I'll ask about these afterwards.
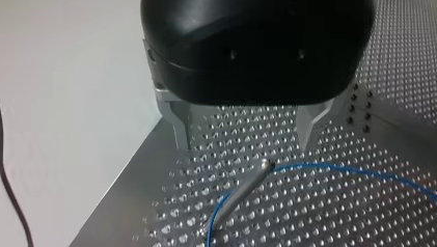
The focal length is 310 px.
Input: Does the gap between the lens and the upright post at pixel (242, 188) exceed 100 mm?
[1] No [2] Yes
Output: 2
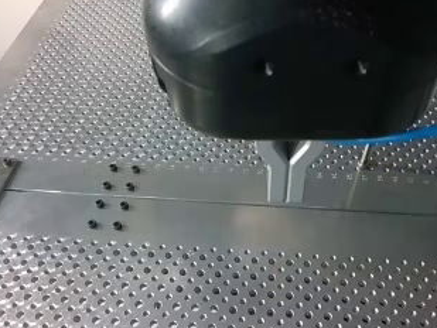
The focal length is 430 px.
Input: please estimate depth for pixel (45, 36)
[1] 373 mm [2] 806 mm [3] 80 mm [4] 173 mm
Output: 2
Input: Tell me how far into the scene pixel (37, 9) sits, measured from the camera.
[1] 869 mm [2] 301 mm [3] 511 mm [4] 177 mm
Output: 1
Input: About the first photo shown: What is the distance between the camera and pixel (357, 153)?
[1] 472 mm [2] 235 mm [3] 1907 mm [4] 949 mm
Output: 1
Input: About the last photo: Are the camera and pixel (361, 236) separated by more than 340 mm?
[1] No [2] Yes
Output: 2
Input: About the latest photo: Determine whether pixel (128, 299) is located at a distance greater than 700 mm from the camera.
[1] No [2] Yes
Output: 1
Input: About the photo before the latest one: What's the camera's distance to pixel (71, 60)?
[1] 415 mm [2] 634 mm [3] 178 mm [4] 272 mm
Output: 1
